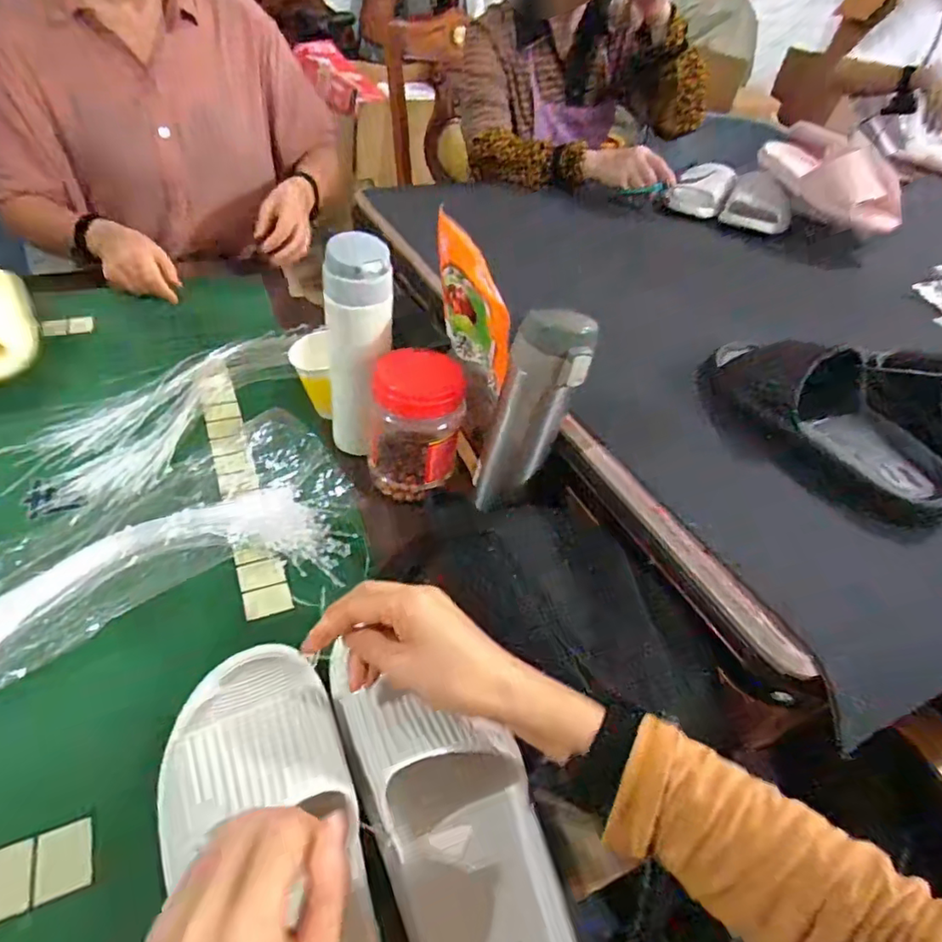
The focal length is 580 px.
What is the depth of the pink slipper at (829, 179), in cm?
94.5
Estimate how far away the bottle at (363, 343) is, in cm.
58.3
